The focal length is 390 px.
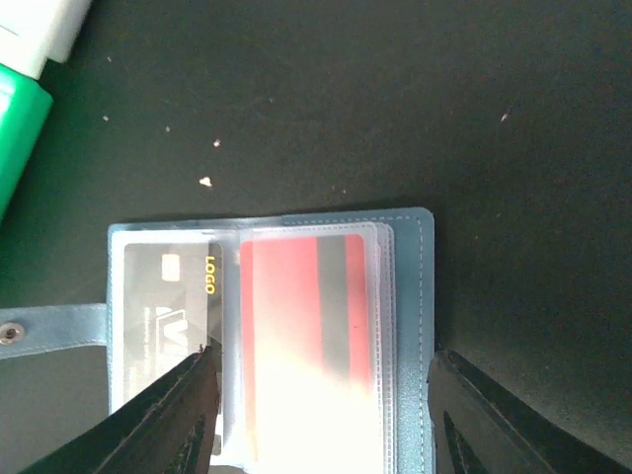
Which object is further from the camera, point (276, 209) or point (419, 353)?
point (276, 209)

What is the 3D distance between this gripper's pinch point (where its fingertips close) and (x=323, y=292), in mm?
42

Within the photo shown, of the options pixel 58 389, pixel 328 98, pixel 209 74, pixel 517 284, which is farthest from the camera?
pixel 58 389

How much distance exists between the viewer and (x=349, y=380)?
0.428 feet

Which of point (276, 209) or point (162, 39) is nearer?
point (276, 209)

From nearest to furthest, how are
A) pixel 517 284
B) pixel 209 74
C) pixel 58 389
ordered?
1. pixel 517 284
2. pixel 209 74
3. pixel 58 389

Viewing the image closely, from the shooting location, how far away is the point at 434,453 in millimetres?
119

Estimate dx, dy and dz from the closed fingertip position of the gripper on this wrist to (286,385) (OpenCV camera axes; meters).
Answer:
(-0.012, 0.020, 0.045)

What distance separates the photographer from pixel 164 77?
18.9 cm

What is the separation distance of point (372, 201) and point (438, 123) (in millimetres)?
35

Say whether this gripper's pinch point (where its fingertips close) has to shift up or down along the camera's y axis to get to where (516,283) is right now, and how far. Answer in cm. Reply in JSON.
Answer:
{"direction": "up", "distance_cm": 1.9}

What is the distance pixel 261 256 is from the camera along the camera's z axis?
0.147 meters

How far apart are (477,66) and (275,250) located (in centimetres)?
9.4

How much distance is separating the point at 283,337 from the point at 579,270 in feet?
0.321

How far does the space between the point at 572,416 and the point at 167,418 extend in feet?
0.378

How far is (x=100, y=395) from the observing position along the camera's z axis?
20.1 centimetres

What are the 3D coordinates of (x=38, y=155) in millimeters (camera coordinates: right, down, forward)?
(-166, -50, 231)

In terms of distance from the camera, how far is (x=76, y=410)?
208mm

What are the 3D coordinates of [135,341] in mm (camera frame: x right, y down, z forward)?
(-78, 46, 171)

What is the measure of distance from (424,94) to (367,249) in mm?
59

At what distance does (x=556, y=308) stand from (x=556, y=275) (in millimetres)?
10

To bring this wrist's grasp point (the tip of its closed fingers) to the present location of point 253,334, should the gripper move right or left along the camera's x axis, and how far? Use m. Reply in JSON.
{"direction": "left", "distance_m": 0.025}

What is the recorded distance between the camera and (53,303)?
0.721 feet

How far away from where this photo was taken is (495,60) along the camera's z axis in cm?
12.6

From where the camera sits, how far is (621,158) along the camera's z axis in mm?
111

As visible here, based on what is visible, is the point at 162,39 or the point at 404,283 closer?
the point at 404,283

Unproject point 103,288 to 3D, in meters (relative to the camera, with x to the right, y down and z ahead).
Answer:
(-0.110, 0.027, 0.203)
